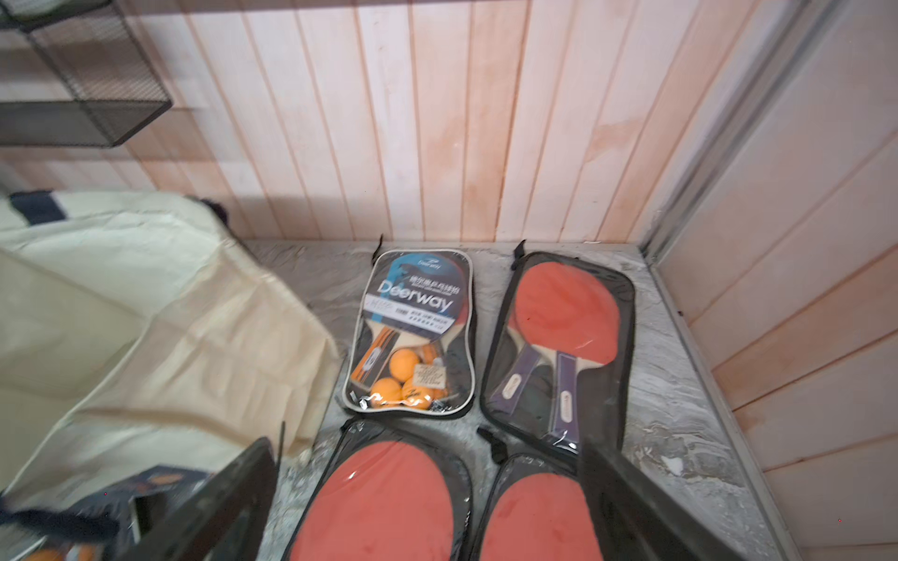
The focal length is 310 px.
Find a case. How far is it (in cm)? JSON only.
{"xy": [413, 357], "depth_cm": 42.0}
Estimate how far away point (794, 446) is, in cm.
36.8
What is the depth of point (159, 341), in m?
0.231
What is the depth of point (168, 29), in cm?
39.8
